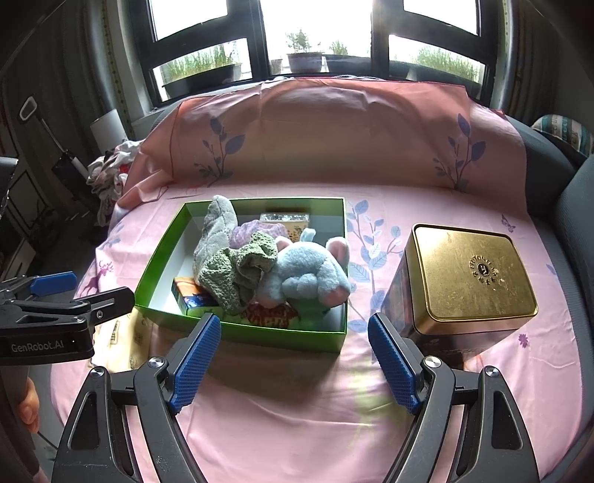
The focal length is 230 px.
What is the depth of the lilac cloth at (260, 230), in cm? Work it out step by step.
True size ≈ 7.3 cm
Edges: (230, 238), (283, 225)
Apparent size = sqrt((283 - 230)^2 + (238 - 225)^2) = 55 px
Distance = focal length * true size / apparent size = 230 * 7.3 / 55 = 30.5 cm
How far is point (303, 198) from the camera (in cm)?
33.5
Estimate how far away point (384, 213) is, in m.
0.401
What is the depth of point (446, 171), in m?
0.430
